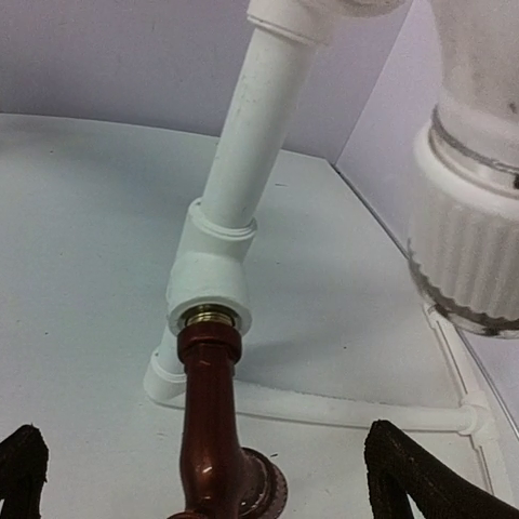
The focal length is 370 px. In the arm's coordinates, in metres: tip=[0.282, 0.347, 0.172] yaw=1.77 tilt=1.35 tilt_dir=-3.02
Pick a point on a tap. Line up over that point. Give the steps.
Tap: at (212, 416)
Going straight down, the gripper lands at: (189, 472)
Gap right in the image ≈ 0.006 m
Gap up in the image ≈ 0.021 m
Image right, in the arm's axes = (cos(yaw), sin(yaw)) = (cos(1.77), sin(1.77)) = (-0.198, 0.980)
Image up, in the arm's axes = (-sin(yaw), cos(yaw)) = (-0.980, -0.198)
Move = gap right * image right + gap up * image up = 0.006 * (-0.198, 0.980) + 0.021 * (-0.980, -0.198) = (-0.022, 0.002) m
Goal = tip + move = (0.282, 0.347) + (-0.022, 0.002) = (0.260, 0.349) m
Distance to move = sqrt((-0.022)^2 + 0.002^2) = 0.022 m
Lined up to begin with (within 0.02 m)? 0.022 >= 0.02, so no
